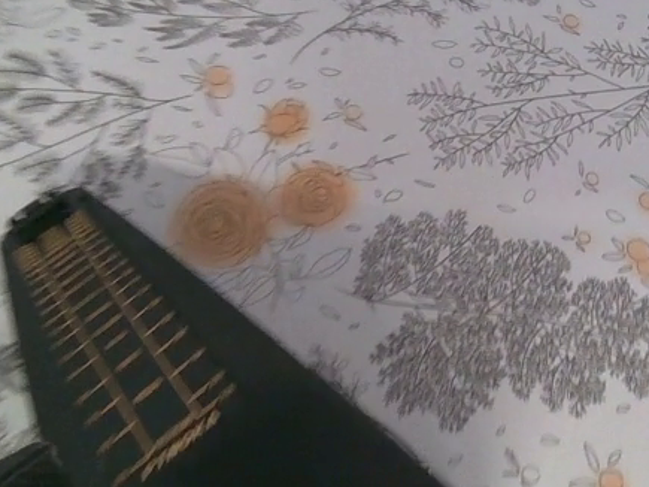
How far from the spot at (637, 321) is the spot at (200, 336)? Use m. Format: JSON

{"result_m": 0.178}

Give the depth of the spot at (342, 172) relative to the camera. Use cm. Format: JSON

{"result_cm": 27.9}

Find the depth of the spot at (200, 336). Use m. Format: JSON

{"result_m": 0.188}

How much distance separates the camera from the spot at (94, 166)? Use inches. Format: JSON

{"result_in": 11.1}

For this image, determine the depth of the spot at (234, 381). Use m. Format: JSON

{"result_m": 0.174}

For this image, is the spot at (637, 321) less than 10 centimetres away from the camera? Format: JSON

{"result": false}

